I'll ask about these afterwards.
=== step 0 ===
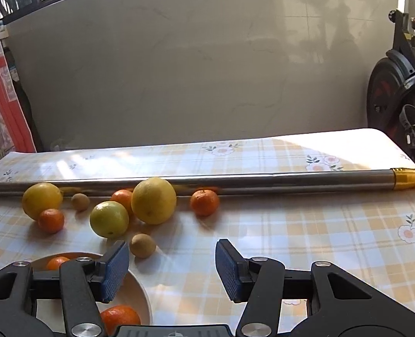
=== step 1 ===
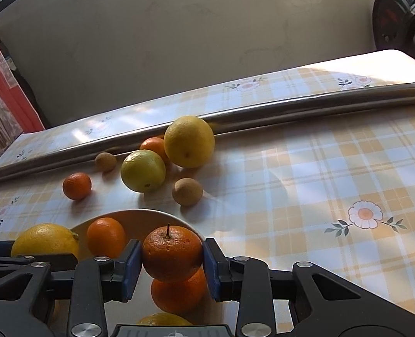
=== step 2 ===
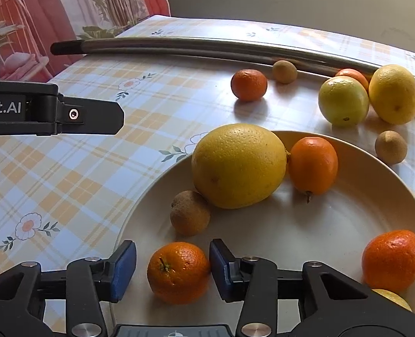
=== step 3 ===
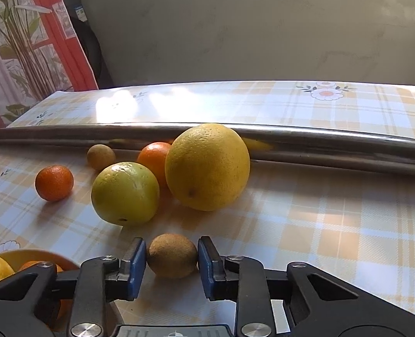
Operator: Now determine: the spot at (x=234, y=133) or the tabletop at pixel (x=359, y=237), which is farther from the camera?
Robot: the spot at (x=234, y=133)
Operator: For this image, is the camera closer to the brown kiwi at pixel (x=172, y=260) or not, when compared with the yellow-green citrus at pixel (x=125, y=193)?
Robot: yes
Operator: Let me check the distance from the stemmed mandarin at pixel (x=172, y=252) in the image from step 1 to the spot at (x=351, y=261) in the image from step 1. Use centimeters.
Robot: 14.3 cm
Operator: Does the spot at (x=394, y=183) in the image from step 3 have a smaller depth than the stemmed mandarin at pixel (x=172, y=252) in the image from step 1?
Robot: no
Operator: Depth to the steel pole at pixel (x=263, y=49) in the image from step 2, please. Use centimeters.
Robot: 33.2 cm
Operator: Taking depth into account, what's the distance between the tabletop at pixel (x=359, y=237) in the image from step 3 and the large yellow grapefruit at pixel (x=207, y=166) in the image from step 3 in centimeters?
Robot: 10.4 cm
